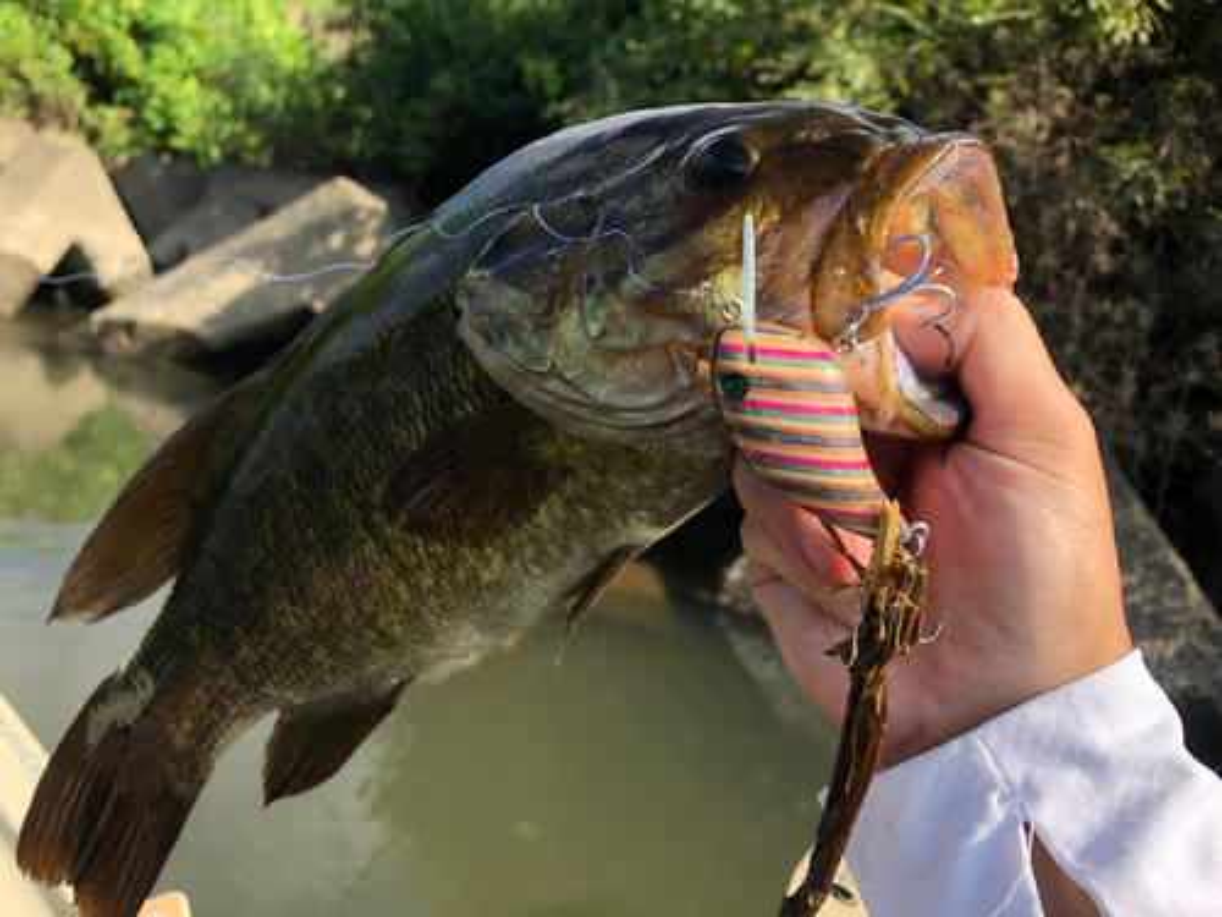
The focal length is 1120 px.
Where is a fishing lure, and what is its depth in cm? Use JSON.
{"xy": [797, 416], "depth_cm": 23.0}
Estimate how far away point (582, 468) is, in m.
0.295
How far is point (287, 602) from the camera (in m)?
0.342
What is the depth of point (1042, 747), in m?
0.271
